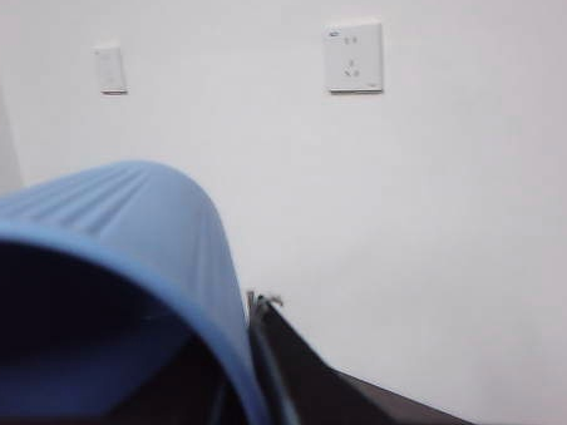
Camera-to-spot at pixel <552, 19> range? The depth of the spot at pixel <552, 19> is 64.1 cm.
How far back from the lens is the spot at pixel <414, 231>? The range from the camera to the spot at pixel <414, 231> is 81.9 cm.
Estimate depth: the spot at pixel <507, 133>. The distance between the camera and the spot at pixel <507, 133> comes out to 70.5 cm.
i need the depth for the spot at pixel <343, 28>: In camera coordinates, the spot at pixel <343, 28> has a depth of 78.0 cm.
